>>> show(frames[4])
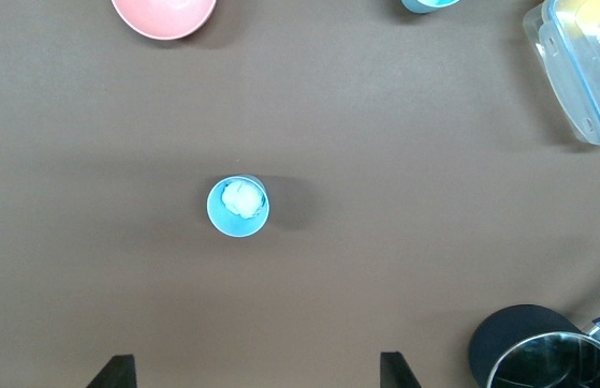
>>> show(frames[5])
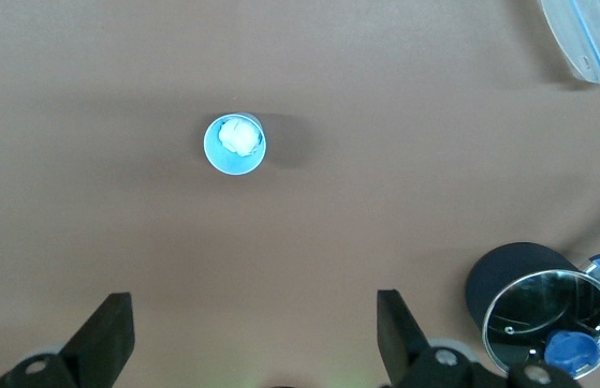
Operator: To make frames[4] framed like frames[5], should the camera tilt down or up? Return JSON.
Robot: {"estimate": "down"}
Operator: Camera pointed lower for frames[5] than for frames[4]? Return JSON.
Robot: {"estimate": "yes"}
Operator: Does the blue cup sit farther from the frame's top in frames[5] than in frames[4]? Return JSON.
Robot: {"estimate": "no"}
